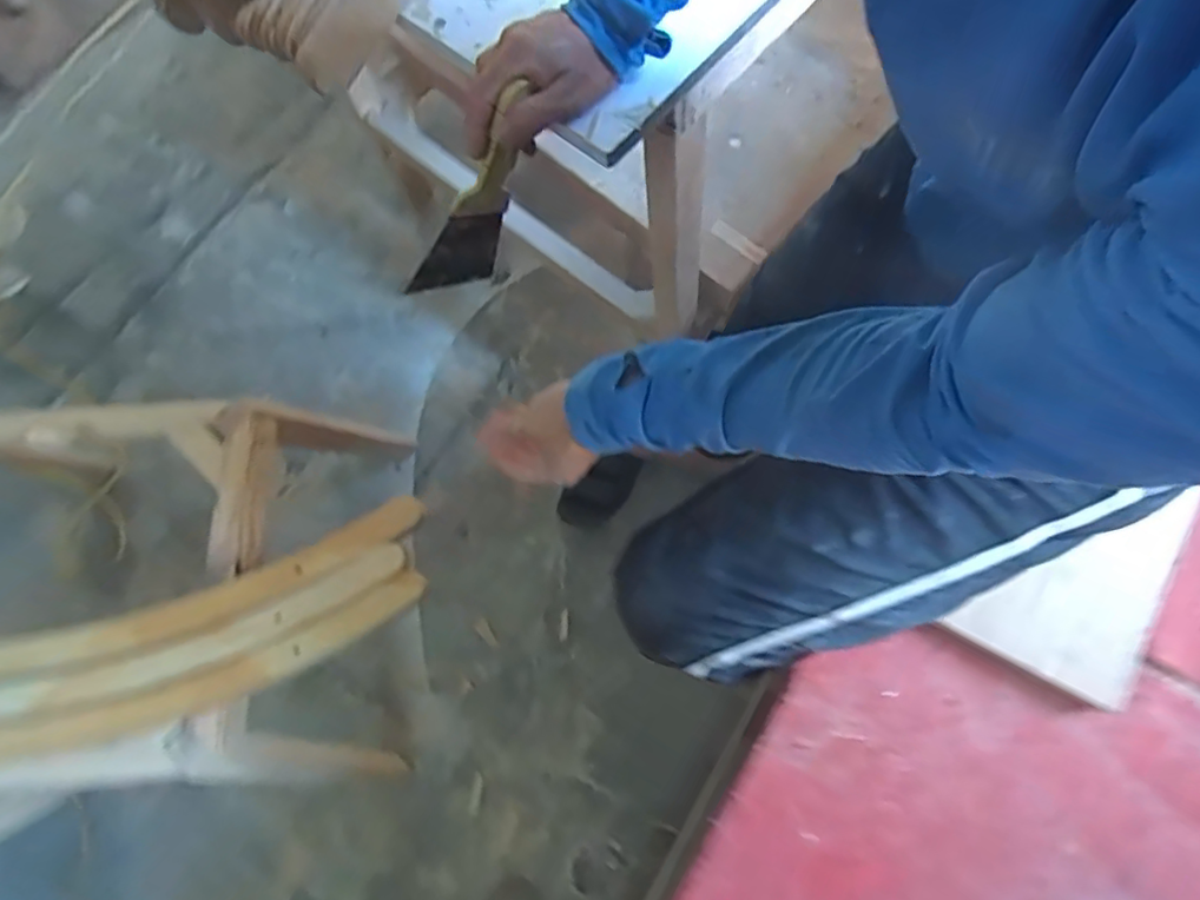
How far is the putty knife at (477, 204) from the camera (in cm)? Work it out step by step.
Opposite edges: (529, 82), (426, 290)
Real size across the line of sight ≈ 19.4 cm
Apparent size = √((529 − 426)² + (290 − 82)²) = 232 px
Focal length ≈ 680 px
Depth = focal length × real size ÷ apparent size = 680 × 19.4 ÷ 232 = 56.9 cm
